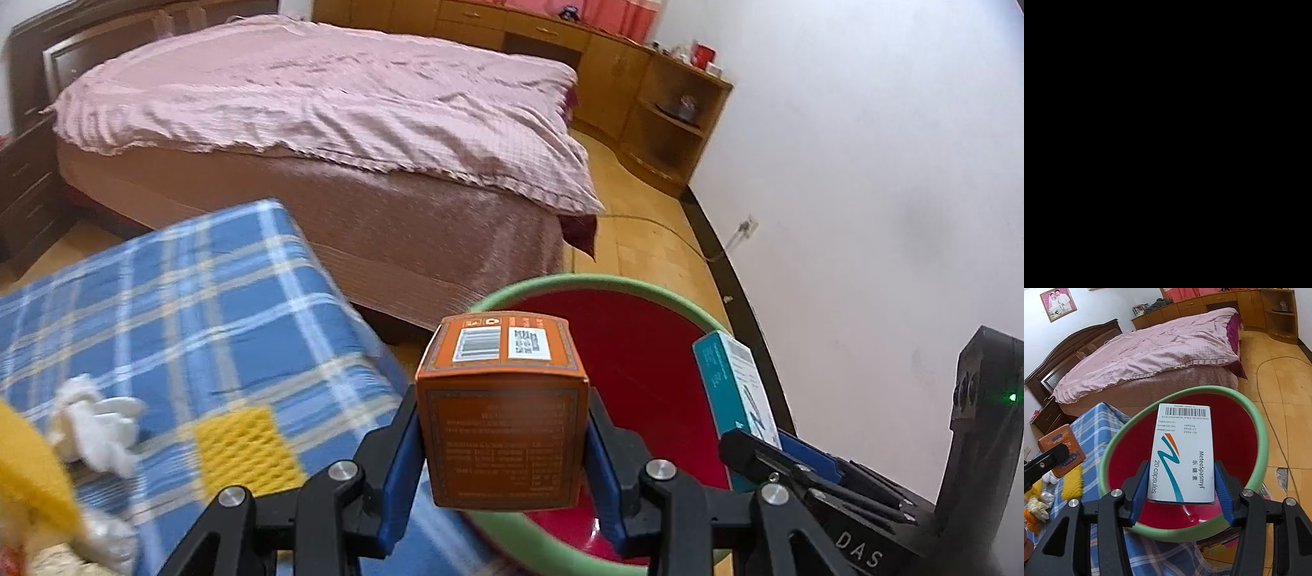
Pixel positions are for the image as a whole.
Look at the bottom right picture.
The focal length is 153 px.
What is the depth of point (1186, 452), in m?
0.117
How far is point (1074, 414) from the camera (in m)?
1.380
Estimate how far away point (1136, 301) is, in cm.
263.7
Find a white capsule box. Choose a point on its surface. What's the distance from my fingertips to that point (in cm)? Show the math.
Where the fingertips would meet: at (1182, 467), depth ≈ 12.9 cm
White capsule box: at (1183, 454), depth ≈ 11.6 cm
Ahead = object depth - fingertip depth = 11.6 - 12.9 = -1.3 cm
Right of the fingertips ≈ 0.1 cm
Down from the fingertips ≈ -1.4 cm
Straight-line distance = √(ahead² + right² + down²) = √((-1.3)² + 0.1² + (-1.4)²) = 1.9 cm
